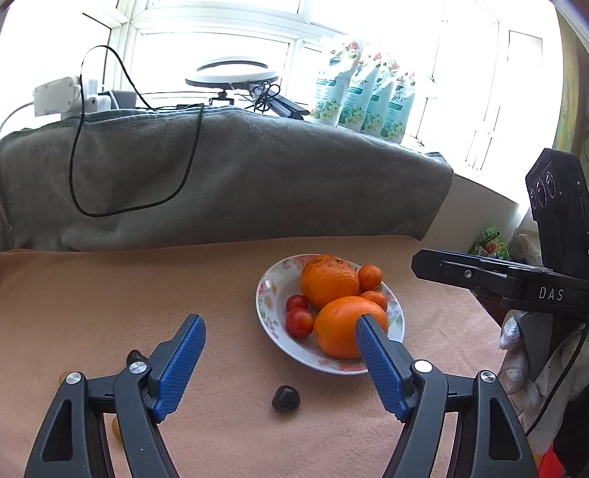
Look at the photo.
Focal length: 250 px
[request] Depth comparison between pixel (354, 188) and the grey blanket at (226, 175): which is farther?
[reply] Pixel (354, 188).
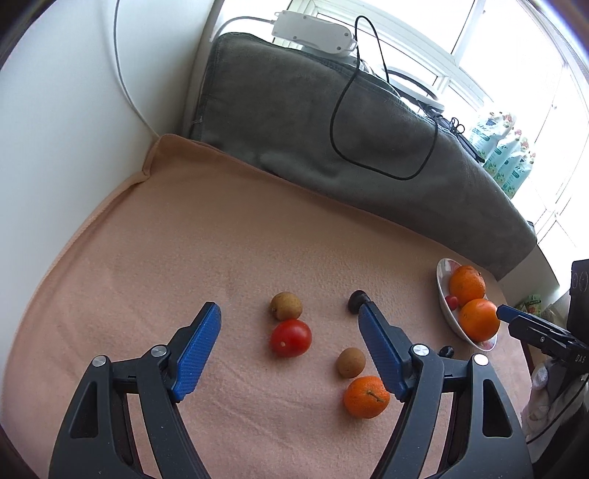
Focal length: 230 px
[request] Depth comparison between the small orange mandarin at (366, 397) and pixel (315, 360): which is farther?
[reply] Pixel (315, 360).
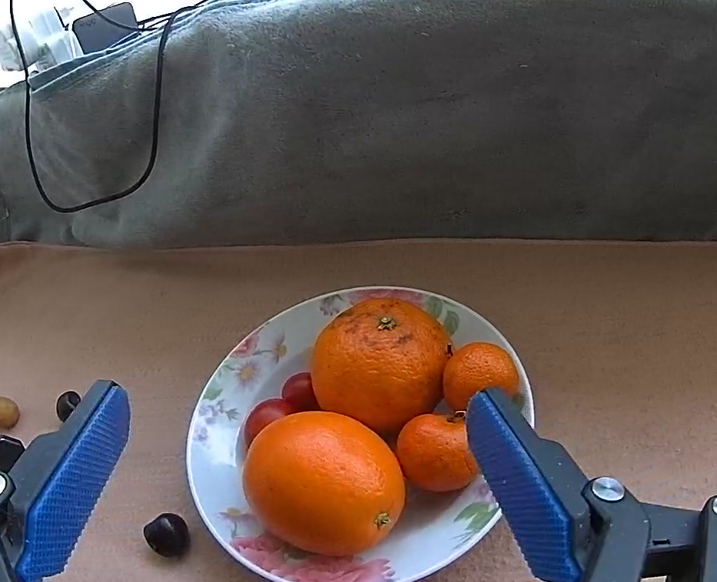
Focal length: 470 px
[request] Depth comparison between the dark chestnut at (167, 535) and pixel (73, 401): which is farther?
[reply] Pixel (73, 401).
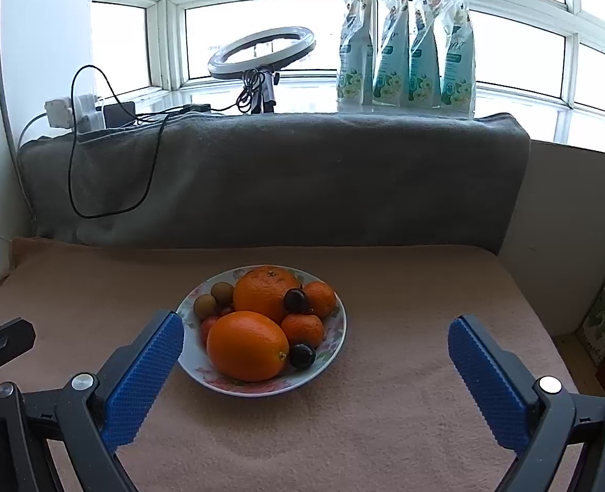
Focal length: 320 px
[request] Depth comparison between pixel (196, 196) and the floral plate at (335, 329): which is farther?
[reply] Pixel (196, 196).
